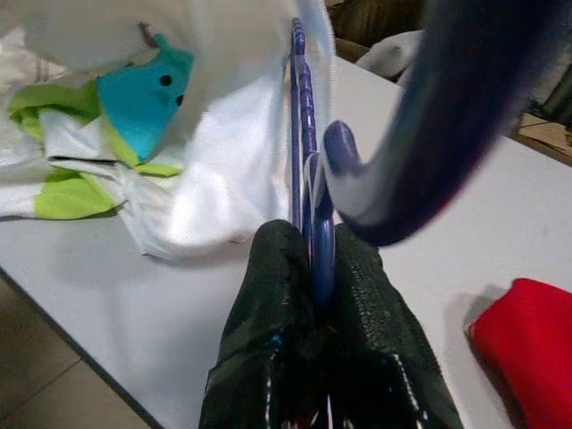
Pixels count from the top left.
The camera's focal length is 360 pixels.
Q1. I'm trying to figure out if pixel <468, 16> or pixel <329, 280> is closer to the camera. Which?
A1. pixel <468, 16>

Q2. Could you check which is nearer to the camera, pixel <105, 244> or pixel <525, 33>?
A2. pixel <525, 33>

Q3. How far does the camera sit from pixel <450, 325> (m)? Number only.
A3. 0.28

